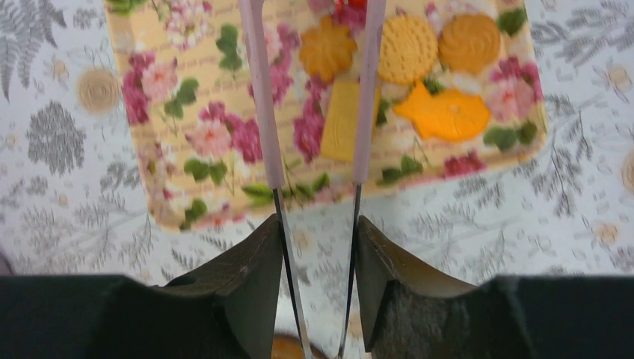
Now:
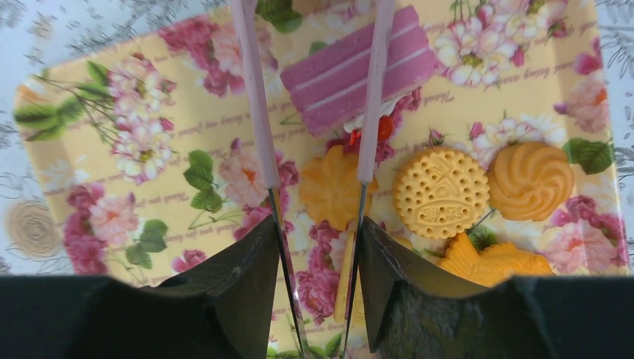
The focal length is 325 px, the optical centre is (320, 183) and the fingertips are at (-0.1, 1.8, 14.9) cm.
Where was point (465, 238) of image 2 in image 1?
[421, 85]
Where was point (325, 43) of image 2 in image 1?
out of view
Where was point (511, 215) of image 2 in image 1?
[455, 66]
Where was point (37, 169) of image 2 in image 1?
[112, 32]
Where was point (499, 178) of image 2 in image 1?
[446, 38]
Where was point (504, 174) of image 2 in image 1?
[449, 35]
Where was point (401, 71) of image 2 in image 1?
out of view
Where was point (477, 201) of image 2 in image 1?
[429, 53]
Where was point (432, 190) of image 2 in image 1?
[395, 44]
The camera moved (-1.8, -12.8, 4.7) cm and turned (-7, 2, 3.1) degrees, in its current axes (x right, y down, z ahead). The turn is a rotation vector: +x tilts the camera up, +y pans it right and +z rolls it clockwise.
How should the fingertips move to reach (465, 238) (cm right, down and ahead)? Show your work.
Match in image 1: (421, 85)
Lens distortion: small
With the camera's turn undone = (421, 85) rotated by (7, -2, -3.1) degrees = (406, 36)
Disparity in y = 36 - 238 = -202 px
Pixels from centre = 36 - 183 = -147 px
Depth = (focal length × move down - pixels from centre × move ahead) / disparity = (325 × (-12.8) - (-147) × 4.7) / (-202) = (-4160 - (-690.9)) / (-202) = -3469.1 / (-202) = 17.2 cm
Right of the camera ≈ 7.8 cm
Down from the camera ≈ 3.0 cm
From the fingertips = (right, down, depth) - fingertips = (7.8, 3.0, 17.2) - (-0.1, 1.8, 14.9) = (7.9, 1.2, 2.3) cm
Between the fingers? no
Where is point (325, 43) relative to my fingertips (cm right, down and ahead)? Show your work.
Match in image 1: out of view, so can't triangulate
Depth by eye ≈ 16.3 cm
Right of the camera = (x - centre x) × depth / focal length = (325 - 320) × 16.3 / 325 = 0.3 cm
Down from the camera = (y - centre y) × depth / focal length = (43 - 183) × 16.3 / 325 = -7.0 cm
From the fingertips = (right, down, depth) - fingertips = (0.3, -7.0, 16.3) - (-0.1, 1.8, 14.9) = (0.4, -8.8, 1.4) cm
Between the fingers? no
